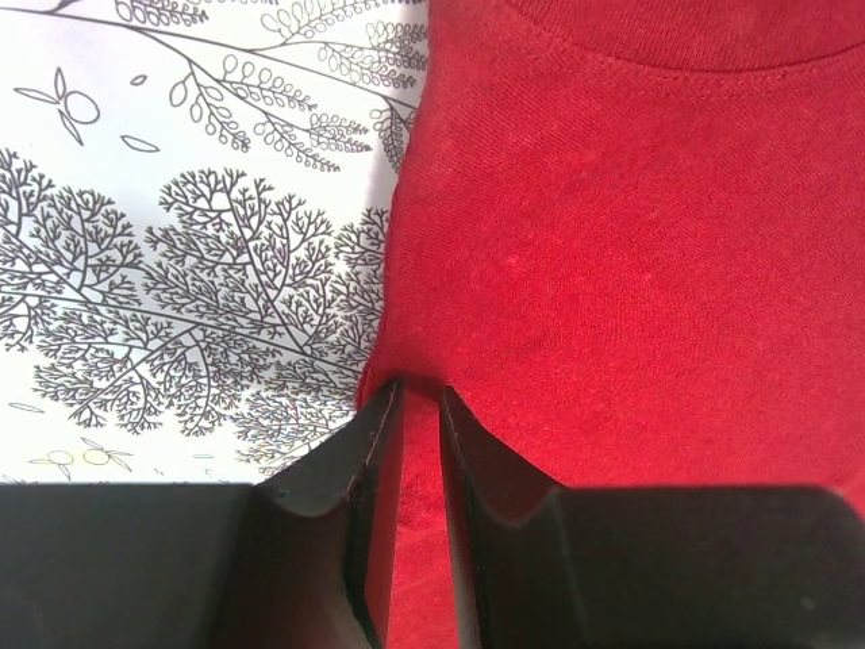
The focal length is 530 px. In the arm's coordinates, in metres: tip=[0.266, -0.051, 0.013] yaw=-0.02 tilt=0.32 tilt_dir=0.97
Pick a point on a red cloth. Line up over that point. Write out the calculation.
Red cloth: at (626, 262)
Where the gripper would land: (416, 391)
Error right in the picture ≈ 0.052 m
Error up in the picture ≈ 0.038 m
Picture right, in the arm's axes = (cos(yaw), sin(yaw)) = (cos(-0.02), sin(-0.02)) = (1.000, -0.020)
Picture up, in the arm's axes = (-sin(yaw), cos(yaw)) = (0.020, 1.000)
Move = error right * picture right + error up * picture up = 0.052 * (1.000, -0.020) + 0.038 * (0.020, 1.000) = (0.053, 0.037) m
Goal = tip + move = (0.266, -0.051) + (0.053, 0.037) = (0.319, -0.014) m
Length of the move = sqrt(0.053^2 + 0.037^2) = 0.065 m
Lined up already (within 0.02 m)? 0.065 >= 0.02, so no
